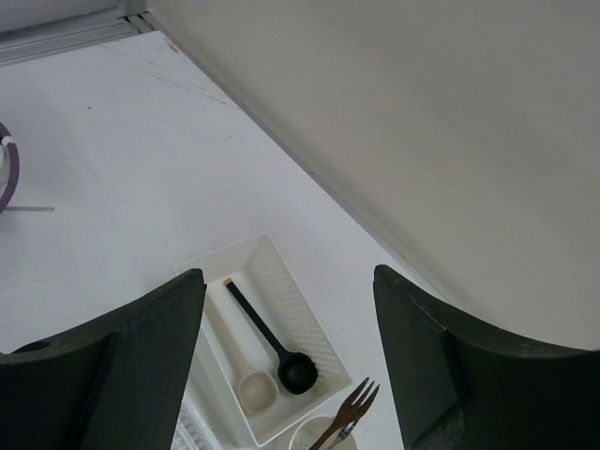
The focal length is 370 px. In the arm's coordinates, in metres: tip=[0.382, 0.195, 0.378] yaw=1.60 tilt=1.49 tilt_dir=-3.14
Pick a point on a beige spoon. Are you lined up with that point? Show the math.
Beige spoon: at (257, 391)
Spot straight below the gripper: (199, 410)
Offset right in the picture ≈ 0.065 m
Offset up in the picture ≈ 0.023 m
Picture right, in the arm's axes = (cos(yaw), sin(yaw)) = (cos(1.60), sin(1.60)) = (-0.029, 1.000)
Picture up, in the arm's axes = (-sin(yaw), cos(yaw)) = (-1.000, -0.029)
Move = offset right × picture right + offset up × picture up = 0.065 × (-0.029, 1.000) + 0.023 × (-1.000, -0.029) = (-0.025, 0.064) m
Target = tip + move = (0.382, 0.195) + (-0.025, 0.064) = (0.357, 0.259) m
Length of the move = √((-0.025)² + 0.064²) = 0.069 m
Lined up (within 0.02 m)? 0.069 ≥ 0.02, so no
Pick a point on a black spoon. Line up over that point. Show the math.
Black spoon: at (296, 370)
Spot straight below the gripper: (199, 410)
Offset right in the picture ≈ 0.106 m
Offset up in the picture ≈ 0.046 m
Picture right, in the arm's axes = (cos(yaw), sin(yaw)) = (cos(1.60), sin(1.60)) = (-0.029, 1.000)
Picture up, in the arm's axes = (-sin(yaw), cos(yaw)) = (-1.000, -0.029)
Move = offset right × picture right + offset up × picture up = 0.106 × (-0.029, 1.000) + 0.046 × (-1.000, -0.029) = (-0.049, 0.105) m
Target = tip + move = (0.382, 0.195) + (-0.049, 0.105) = (0.333, 0.300) m
Length of the move = √((-0.049)² + 0.105²) = 0.116 m
Lined up already (within 0.02 m)? 0.116 ≥ 0.02, so no
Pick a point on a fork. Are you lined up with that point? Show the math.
Fork: at (354, 407)
Spot straight below the gripper: (199, 410)
Offset right in the picture ≈ 0.144 m
Offset up in the picture ≈ -0.005 m
Picture right, in the arm's axes = (cos(yaw), sin(yaw)) = (cos(1.60), sin(1.60)) = (-0.029, 1.000)
Picture up, in the arm's axes = (-sin(yaw), cos(yaw)) = (-1.000, -0.029)
Move = offset right × picture right + offset up × picture up = 0.144 × (-0.029, 1.000) + (-0.005) × (-1.000, -0.029) = (0.001, 0.144) m
Target = tip + move = (0.382, 0.195) + (0.001, 0.144) = (0.383, 0.339) m
Length of the move = √(0.001² + 0.144²) = 0.144 m
Lined up (within 0.02 m)? 0.144 ≥ 0.02, so no
